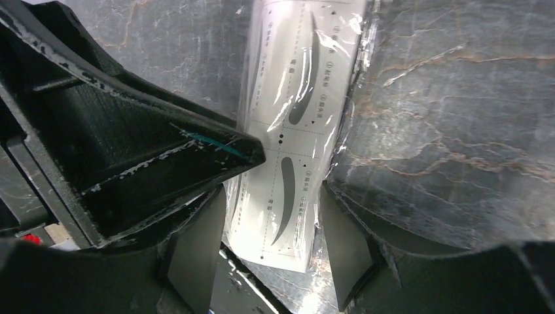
closest to cam between pixel (479,140) and pixel (207,84)? Answer in JSON. Answer: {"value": "pixel (479,140)"}
Could you tell me how far apart pixel (202,108) and pixel (376,230) really are? In millimetres, please. Answer in JSON. Answer: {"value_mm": 129}
depth of pixel (317,288)
In millimetres, please. Answer in JSON. Answer: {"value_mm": 164}
Could you estimate how far pixel (41,118) is from the camera? In millimetres, please. Answer in JSON. Answer: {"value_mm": 93}
how far is it pixel (317,288) to pixel (41,118)
In millimetres, please. Answer in JSON. Answer: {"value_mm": 153}
From the camera's viewpoint, is pixel (430,157) closer in than pixel (202,108)? Answer in JSON. Answer: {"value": true}
